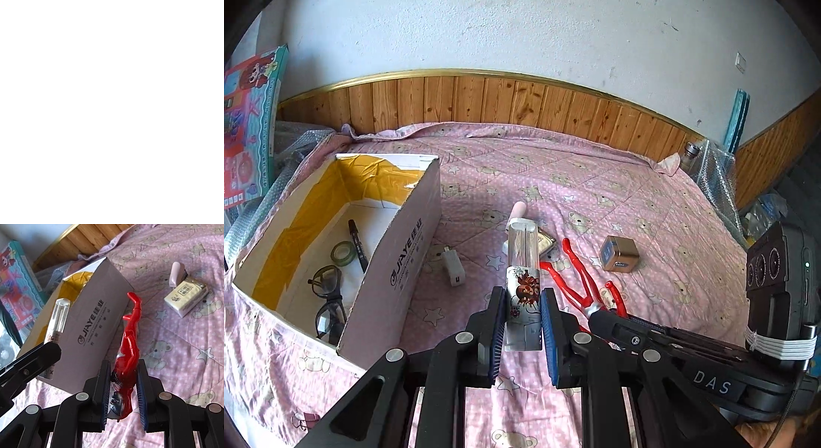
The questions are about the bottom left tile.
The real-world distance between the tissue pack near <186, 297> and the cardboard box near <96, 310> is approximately 183mm.
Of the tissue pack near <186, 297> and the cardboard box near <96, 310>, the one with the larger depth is the cardboard box.
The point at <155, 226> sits 553mm from the camera.
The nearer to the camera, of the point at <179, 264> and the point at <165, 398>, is the point at <165, 398>.
